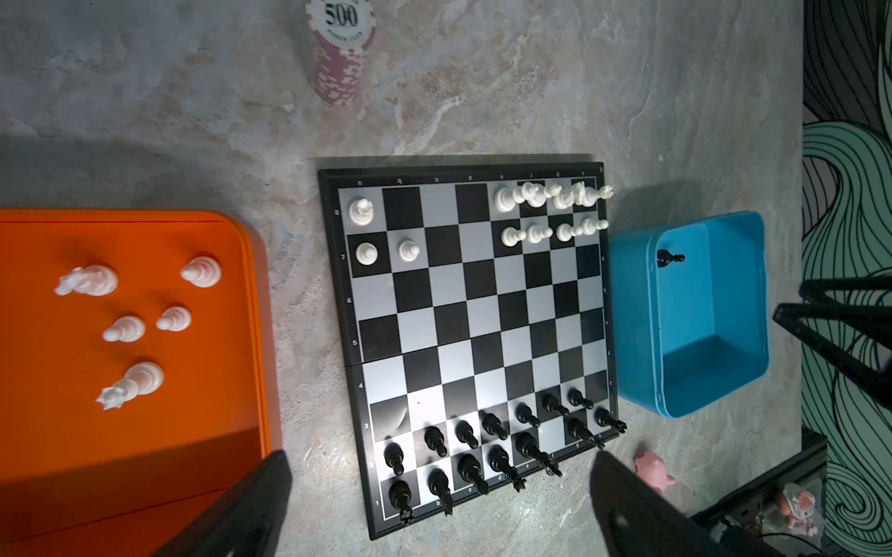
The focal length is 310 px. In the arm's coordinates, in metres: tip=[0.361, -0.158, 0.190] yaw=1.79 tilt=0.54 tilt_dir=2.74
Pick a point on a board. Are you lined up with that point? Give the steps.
Board: at (475, 329)
Where the gripper would land: (367, 348)
Error right in the image ≈ 0.096 m
Error up in the image ≈ 0.007 m
Image right, in the arm's axes = (cos(yaw), sin(yaw)) = (cos(1.79), sin(1.79)) = (-0.217, 0.976)
Image up, in the arm's axes = (-sin(yaw), cos(yaw)) = (-0.976, -0.217)
Move = error right * image right + error up * image up = 0.096 * (-0.217, 0.976) + 0.007 * (-0.976, -0.217) = (-0.028, 0.092) m
New position = tip + move = (0.361, -0.158) + (-0.028, 0.092) = (0.333, -0.066) m
Length of the move = sqrt((-0.028)^2 + 0.092^2) = 0.096 m
Lined up (within 0.02 m)? 0.096 >= 0.02, so no
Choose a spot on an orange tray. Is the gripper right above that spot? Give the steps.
Orange tray: at (100, 472)
Where the gripper would land: (367, 348)
Error right in the image ≈ -0.174 m
Error up in the image ≈ -0.067 m
Image right, in the arm's axes = (cos(yaw), sin(yaw)) = (cos(1.79), sin(1.79)) = (-0.217, 0.976)
Image up, in the arm's axes = (-sin(yaw), cos(yaw)) = (-0.976, -0.217)
Move = error right * image right + error up * image up = -0.174 * (-0.217, 0.976) + (-0.067) * (-0.976, -0.217) = (0.103, -0.155) m
New position = tip + move = (0.361, -0.158) + (0.103, -0.155) = (0.464, -0.313) m
Length of the move = sqrt(0.103^2 + (-0.155)^2) = 0.186 m
Lined up (within 0.02 m)? 0.186 >= 0.02, so no
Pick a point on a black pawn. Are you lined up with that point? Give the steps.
Black pawn: at (468, 465)
Where the gripper would land: (367, 348)
Error right in the image ≈ 0.086 m
Error up in the image ≈ -0.104 m
Image right, in the arm's axes = (cos(yaw), sin(yaw)) = (cos(1.79), sin(1.79)) = (-0.217, 0.976)
Image up, in the arm's axes = (-sin(yaw), cos(yaw)) = (-0.976, -0.217)
Move = error right * image right + error up * image up = 0.086 * (-0.217, 0.976) + (-0.104) * (-0.976, -0.217) = (0.083, 0.107) m
New position = tip + move = (0.361, -0.158) + (0.083, 0.107) = (0.444, -0.051) m
Length of the move = sqrt(0.083^2 + 0.107^2) = 0.135 m
Lined up (within 0.02 m)? 0.135 >= 0.02, so no
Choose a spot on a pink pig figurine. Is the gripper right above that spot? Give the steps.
Pink pig figurine: at (648, 463)
Where the gripper would land: (367, 348)
Error right in the image ≈ 0.327 m
Error up in the image ≈ -0.156 m
Image right, in the arm's axes = (cos(yaw), sin(yaw)) = (cos(1.79), sin(1.79)) = (-0.217, 0.976)
Image up, in the arm's axes = (-sin(yaw), cos(yaw)) = (-0.976, -0.217)
Move = error right * image right + error up * image up = 0.327 * (-0.217, 0.976) + (-0.156) * (-0.976, -0.217) = (0.081, 0.353) m
New position = tip + move = (0.361, -0.158) + (0.081, 0.353) = (0.442, 0.195) m
Length of the move = sqrt(0.081^2 + 0.353^2) = 0.362 m
Lined up (within 0.02 m)? 0.362 >= 0.02, so no
